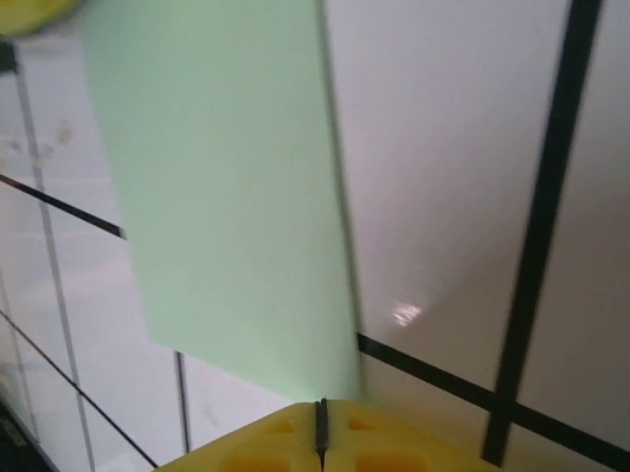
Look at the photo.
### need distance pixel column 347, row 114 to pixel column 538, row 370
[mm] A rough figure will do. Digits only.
54

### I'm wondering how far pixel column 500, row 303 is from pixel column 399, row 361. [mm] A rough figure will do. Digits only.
25

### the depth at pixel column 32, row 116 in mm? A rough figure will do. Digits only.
187

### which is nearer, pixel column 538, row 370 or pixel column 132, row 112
pixel column 538, row 370

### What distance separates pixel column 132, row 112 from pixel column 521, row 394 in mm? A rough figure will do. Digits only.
122

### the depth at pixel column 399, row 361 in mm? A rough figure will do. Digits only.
90

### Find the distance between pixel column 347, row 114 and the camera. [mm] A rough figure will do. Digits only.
86

